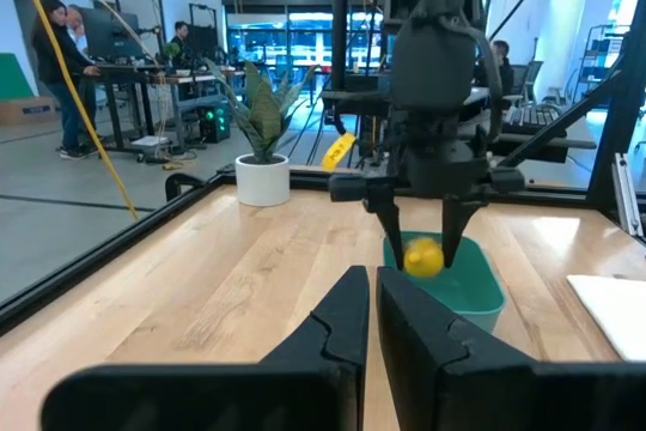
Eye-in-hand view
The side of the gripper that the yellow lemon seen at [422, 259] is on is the right.
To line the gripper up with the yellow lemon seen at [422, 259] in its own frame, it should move 7.0cm to the right and 10.9cm down.
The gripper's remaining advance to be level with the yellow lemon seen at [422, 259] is 24.3cm.
